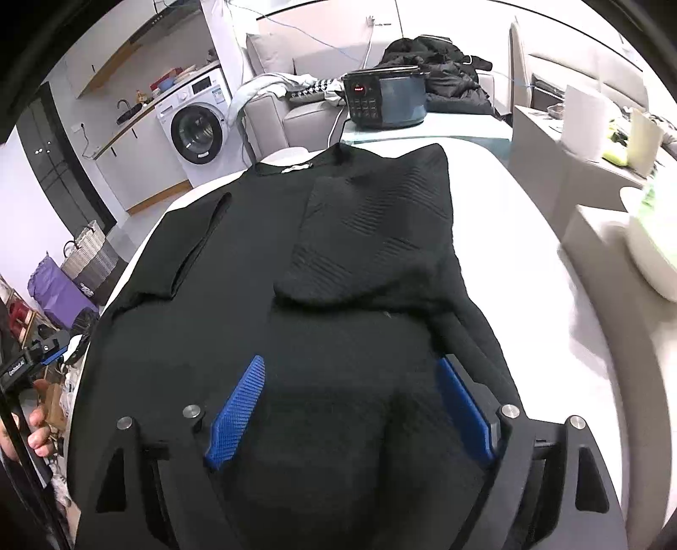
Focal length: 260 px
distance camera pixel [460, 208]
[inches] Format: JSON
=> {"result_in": 10.6}
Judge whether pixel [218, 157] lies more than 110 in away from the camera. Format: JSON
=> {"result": false}
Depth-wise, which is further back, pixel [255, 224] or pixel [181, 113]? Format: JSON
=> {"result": "pixel [181, 113]"}
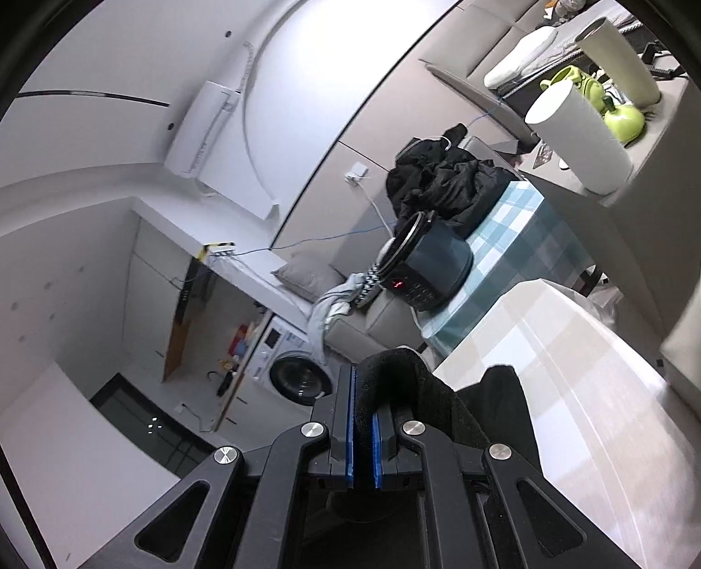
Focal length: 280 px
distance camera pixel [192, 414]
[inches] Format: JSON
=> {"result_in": 102.3}
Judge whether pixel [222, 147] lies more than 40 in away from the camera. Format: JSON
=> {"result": true}
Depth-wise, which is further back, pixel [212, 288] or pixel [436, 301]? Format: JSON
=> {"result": "pixel [212, 288]"}
